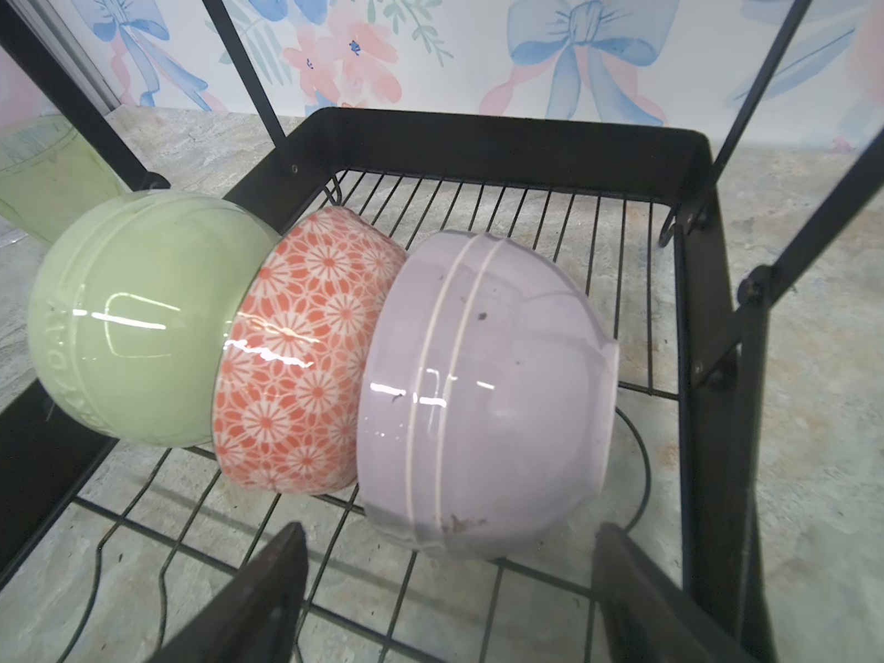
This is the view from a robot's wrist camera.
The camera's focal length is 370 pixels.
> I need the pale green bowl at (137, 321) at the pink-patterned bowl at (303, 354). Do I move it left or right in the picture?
right
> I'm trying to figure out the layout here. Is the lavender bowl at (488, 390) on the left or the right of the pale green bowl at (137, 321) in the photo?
right
